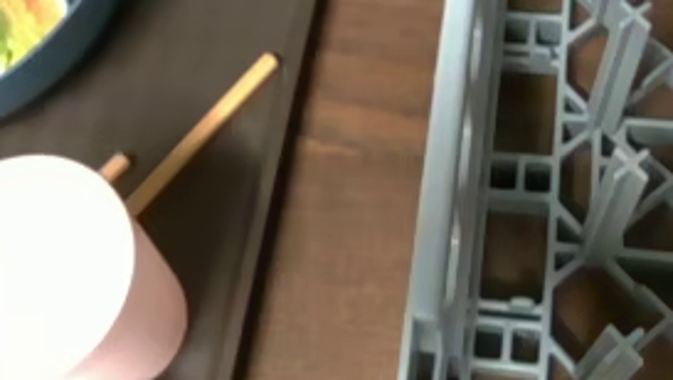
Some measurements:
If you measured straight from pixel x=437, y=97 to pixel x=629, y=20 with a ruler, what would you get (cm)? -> 6.5
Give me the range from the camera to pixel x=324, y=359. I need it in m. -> 0.314
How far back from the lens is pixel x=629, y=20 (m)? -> 0.241
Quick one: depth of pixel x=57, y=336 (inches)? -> 9.5
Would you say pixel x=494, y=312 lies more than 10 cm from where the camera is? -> Yes
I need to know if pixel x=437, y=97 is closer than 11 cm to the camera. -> No
